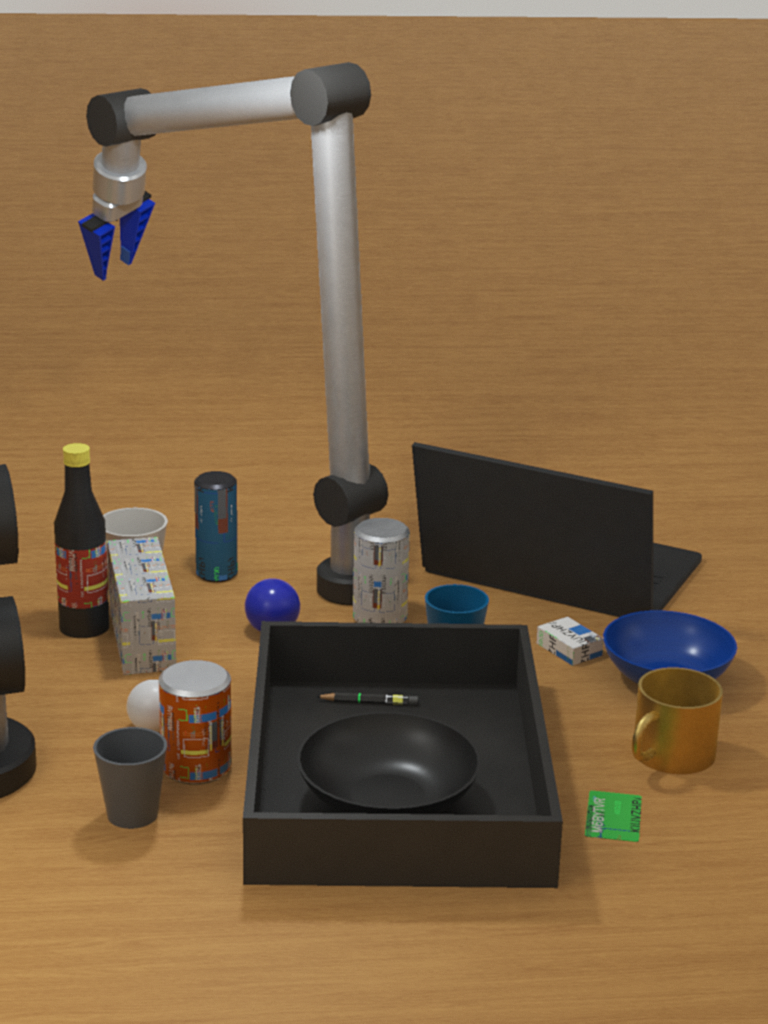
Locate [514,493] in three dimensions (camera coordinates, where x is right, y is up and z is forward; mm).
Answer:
(157, 22, 2296)

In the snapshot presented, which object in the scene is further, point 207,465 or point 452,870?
point 207,465

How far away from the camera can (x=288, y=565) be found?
2.450 m

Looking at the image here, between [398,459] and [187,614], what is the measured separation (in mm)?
571

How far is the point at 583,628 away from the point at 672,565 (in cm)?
24.5

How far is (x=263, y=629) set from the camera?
6.973ft

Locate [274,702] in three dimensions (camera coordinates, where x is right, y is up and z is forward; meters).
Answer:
(-0.122, -0.212, 2.121)

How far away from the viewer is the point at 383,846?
1793 millimetres

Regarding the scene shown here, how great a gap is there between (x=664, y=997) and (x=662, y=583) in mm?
810

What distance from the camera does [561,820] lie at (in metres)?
1.787

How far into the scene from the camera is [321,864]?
1801 millimetres

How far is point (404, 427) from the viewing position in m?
2.902

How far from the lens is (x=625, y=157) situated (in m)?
4.540

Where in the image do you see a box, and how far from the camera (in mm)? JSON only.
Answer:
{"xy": [141, 605], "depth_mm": 2145}

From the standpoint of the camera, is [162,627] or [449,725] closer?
[449,725]

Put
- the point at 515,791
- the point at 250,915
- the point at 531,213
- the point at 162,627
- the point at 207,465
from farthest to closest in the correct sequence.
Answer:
the point at 531,213 > the point at 207,465 > the point at 162,627 > the point at 515,791 > the point at 250,915

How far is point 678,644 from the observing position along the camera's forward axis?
7.354 feet

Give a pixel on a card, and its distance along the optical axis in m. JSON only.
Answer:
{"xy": [613, 816], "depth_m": 1.930}

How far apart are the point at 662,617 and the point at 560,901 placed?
539mm
